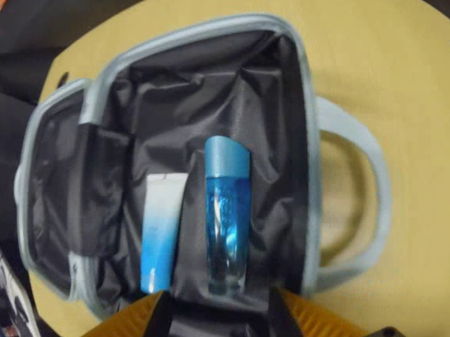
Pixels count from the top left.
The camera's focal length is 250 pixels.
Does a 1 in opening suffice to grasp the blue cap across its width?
No

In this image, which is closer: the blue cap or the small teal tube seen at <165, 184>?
The blue cap

